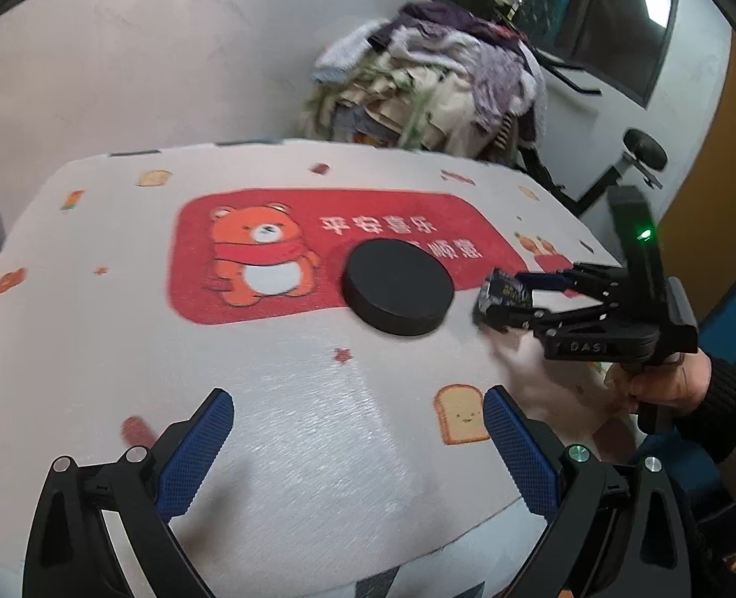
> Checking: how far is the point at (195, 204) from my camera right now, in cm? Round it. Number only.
28
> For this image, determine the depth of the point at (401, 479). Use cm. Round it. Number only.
16
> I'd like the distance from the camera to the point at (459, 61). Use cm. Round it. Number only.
67
